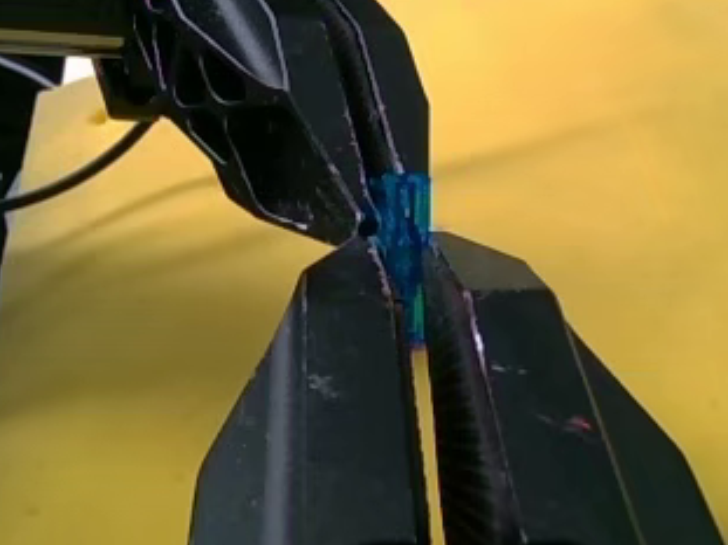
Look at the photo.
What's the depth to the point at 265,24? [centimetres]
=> 11.9 centimetres
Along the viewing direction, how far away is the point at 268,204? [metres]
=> 0.132 metres
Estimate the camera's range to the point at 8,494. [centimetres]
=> 29.8 centimetres
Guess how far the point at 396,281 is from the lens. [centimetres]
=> 9.2 centimetres
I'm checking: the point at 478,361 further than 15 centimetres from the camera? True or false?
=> false
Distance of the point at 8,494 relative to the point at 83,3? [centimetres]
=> 20.3 centimetres
